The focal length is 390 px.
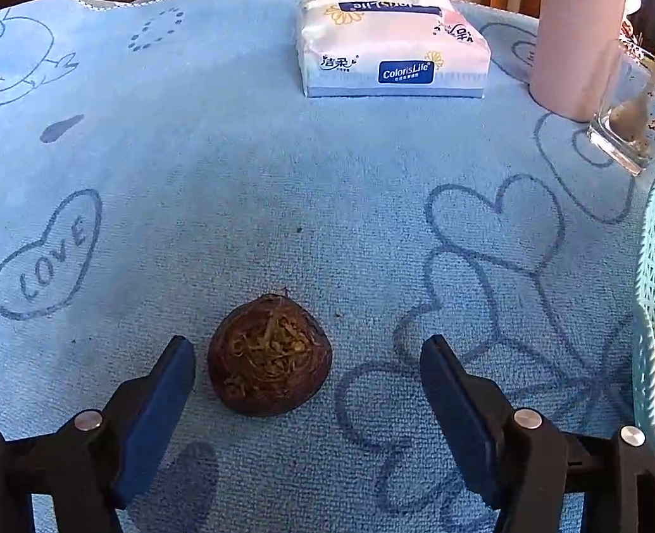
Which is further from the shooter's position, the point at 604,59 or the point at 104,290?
the point at 604,59

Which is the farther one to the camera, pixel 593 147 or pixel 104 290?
pixel 593 147

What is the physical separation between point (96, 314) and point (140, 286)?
0.023 m

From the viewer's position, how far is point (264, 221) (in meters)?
0.168

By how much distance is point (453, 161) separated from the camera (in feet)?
0.629

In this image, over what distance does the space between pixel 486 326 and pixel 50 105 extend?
13.45 inches

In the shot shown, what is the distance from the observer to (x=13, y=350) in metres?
0.125

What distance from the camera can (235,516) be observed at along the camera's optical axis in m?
0.100

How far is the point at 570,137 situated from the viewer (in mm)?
217

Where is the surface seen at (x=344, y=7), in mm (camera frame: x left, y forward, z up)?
(-14, 213, 166)

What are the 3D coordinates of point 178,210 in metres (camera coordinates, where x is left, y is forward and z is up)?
(0.069, 0.171, 0.026)

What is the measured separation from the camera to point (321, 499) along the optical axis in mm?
104

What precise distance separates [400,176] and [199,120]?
12.3 centimetres

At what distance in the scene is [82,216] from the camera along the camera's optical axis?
0.554 feet

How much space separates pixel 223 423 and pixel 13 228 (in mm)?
162

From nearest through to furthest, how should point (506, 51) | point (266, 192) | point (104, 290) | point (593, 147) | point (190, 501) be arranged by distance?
point (190, 501), point (104, 290), point (266, 192), point (593, 147), point (506, 51)

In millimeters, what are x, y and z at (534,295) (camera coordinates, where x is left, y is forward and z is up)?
(-86, 145, -13)

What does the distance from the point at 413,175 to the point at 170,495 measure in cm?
17.1

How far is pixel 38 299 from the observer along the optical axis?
0.141 meters

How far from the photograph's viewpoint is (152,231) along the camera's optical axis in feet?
0.539

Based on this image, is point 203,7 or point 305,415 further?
point 203,7

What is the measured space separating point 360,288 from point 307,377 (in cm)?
4.6

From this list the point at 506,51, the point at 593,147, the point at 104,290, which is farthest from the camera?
the point at 506,51
